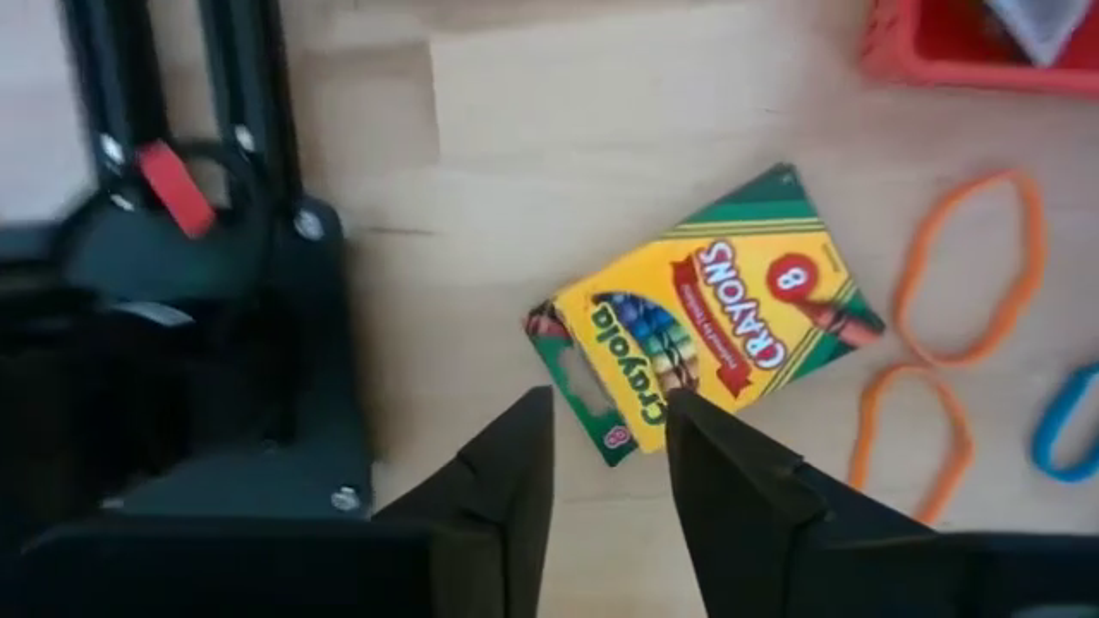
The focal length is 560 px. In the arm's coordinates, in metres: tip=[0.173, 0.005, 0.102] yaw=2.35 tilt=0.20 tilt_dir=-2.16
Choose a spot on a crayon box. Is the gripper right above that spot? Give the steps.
Crayon box: pixel (704, 335)
Going straight down, the gripper lands at: (593, 323)
Offset right in the image ≈ 0.040 m
Offset up in the image ≈ -0.003 m
Image right, in the arm's axes = (cos(yaw), sin(yaw)) = (cos(2.35), sin(2.35)) = (-0.703, 0.711)
Image up, in the arm's axes = (-sin(yaw), cos(yaw)) = (-0.711, -0.703)
Move = offset right × image right + offset up × image up = 0.040 × (-0.703, 0.711) + (-0.003) × (-0.711, -0.703) = (-0.026, 0.031) m
New position = tip + move = (0.173, 0.005) + (-0.026, 0.031) = (0.147, 0.036) m
Length of the move = √((-0.026)² + 0.031²) = 0.040 m
Lined up (within 0.02 m)? 0.040 ≥ 0.02, so no
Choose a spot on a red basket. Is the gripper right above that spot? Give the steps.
Red basket: pixel (986, 42)
Going straight down, the gripper lands at: (593, 323)
Offset right in the image ≈ 0.124 m
Offset up in the image ≈ 0.094 m
Image right, in the arm's axes = (cos(yaw), sin(yaw)) = (cos(2.35), sin(2.35)) = (-0.703, 0.711)
Image up, in the arm's axes = (-sin(yaw), cos(yaw)) = (-0.711, -0.703)
Move = offset right × image right + offset up × image up = 0.124 × (-0.703, 0.711) + 0.094 × (-0.711, -0.703) = (-0.154, 0.022) m
New position = tip + move = (0.173, 0.005) + (-0.154, 0.022) = (0.019, 0.027) m
Length of the move = √((-0.154)² + 0.022²) = 0.156 m
Lined up (within 0.02 m)? 0.156 ≥ 0.02, so no
